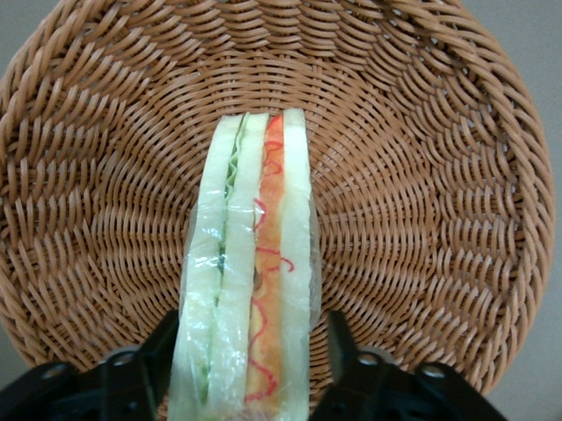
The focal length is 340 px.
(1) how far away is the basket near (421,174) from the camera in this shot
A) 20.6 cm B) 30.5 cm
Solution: A)
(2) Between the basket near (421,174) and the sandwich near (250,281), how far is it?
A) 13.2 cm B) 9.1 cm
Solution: A)
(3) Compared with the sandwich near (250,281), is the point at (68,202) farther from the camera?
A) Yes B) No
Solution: A)
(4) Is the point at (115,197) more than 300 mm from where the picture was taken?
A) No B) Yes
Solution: A)
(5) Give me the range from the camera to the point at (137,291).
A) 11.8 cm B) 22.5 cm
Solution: B)
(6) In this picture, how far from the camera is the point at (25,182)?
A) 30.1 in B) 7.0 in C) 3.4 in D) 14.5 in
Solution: B)
